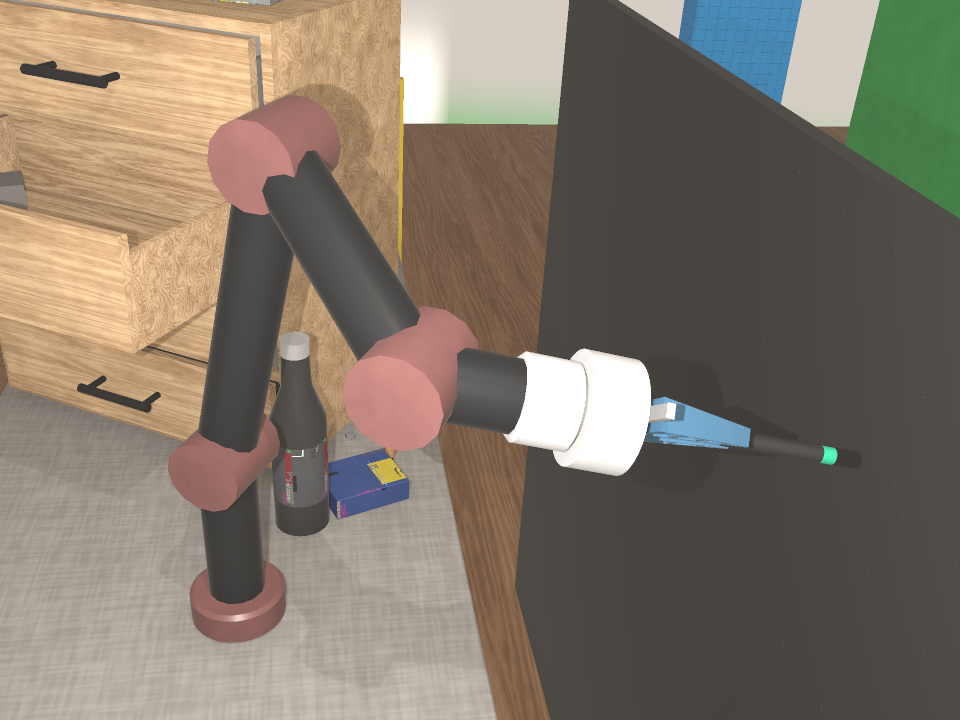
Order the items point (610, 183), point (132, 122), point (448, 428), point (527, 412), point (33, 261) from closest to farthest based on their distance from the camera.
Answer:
point (527, 412)
point (33, 261)
point (132, 122)
point (610, 183)
point (448, 428)

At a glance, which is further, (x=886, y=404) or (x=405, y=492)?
(x=405, y=492)

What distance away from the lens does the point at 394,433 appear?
0.62 meters

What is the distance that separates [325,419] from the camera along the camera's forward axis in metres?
1.02

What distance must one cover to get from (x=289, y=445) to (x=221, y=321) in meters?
0.27

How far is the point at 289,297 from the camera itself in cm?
105.7

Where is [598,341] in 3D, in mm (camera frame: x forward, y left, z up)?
(1557, -190, 30)

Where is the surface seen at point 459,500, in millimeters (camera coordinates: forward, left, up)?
(2599, 55, -376)

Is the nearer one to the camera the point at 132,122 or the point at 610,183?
the point at 132,122

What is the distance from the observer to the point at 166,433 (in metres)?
1.20

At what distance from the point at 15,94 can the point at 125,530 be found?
48.8 cm

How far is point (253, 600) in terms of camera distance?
93.2 centimetres

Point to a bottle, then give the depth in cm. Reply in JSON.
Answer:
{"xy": [299, 444], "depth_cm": 101.0}

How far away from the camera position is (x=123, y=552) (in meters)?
1.03

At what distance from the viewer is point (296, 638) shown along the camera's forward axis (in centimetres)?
93.9

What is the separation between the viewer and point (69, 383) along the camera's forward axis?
48.52 inches

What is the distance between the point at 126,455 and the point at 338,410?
0.856 ft

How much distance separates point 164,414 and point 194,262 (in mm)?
333

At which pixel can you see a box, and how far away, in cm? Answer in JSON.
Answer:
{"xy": [365, 483], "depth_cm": 111.4}
